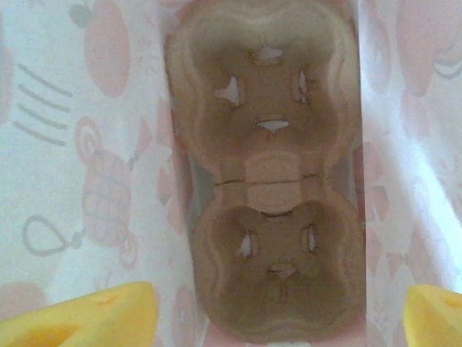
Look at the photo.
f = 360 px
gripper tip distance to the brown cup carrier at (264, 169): 121 mm.
